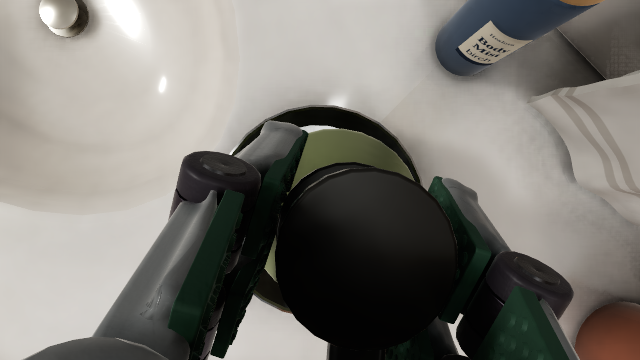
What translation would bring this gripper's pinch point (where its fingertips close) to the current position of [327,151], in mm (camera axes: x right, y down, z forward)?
(-4, -30, 31)

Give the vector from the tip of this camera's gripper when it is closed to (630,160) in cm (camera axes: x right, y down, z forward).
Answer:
(18.4, -3.2, 14.5)

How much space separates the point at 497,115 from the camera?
1.166 feet

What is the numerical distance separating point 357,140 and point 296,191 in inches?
2.06

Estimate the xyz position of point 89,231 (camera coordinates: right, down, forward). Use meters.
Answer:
(-0.181, 0.040, 0.347)

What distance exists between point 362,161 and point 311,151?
0.065ft

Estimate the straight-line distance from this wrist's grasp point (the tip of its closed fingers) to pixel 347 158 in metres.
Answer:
0.038

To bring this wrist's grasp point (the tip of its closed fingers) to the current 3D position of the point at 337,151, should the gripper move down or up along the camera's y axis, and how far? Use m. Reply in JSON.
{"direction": "up", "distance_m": 0.030}

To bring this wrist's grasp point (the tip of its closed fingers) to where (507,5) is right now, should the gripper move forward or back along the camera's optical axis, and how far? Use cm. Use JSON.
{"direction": "forward", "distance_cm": 10.6}

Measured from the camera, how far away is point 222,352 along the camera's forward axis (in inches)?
4.26

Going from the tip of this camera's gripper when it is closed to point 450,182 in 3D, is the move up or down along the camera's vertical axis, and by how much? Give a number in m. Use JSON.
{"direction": "up", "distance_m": 0.019}

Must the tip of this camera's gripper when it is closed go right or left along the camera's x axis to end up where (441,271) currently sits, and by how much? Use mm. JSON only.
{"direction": "right", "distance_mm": 18}

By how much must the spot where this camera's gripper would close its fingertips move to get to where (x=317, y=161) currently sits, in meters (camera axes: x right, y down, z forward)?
(-0.008, -0.026, 0.026)

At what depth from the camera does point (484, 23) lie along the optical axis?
10.32 inches

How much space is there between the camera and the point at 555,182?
35.8cm

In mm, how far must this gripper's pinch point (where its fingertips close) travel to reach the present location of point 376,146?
57

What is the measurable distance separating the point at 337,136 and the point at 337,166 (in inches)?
1.85

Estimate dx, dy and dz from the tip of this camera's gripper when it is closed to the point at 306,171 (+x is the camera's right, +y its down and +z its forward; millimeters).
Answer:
(-11, -23, 23)

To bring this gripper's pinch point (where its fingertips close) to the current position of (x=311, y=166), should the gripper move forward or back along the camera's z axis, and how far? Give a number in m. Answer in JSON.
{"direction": "forward", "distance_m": 0.025}

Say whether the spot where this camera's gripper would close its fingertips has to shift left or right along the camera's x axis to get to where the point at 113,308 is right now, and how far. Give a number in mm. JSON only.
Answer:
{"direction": "left", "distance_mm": 32}
